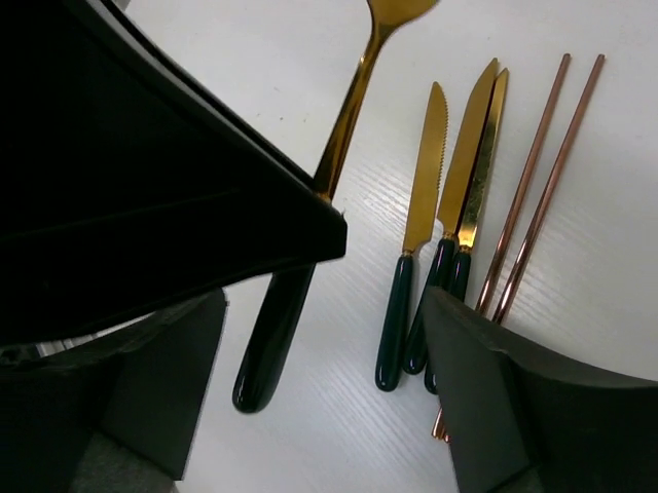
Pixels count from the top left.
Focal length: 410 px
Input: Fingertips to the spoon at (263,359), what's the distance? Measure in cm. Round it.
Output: About 3 cm.
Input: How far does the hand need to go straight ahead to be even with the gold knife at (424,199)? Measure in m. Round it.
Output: I'd say 0.10 m.
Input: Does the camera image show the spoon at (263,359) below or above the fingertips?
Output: In the camera image, the spoon at (263,359) is below the fingertips.
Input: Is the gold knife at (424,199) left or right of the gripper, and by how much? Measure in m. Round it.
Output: Maybe 0.06 m to the right.
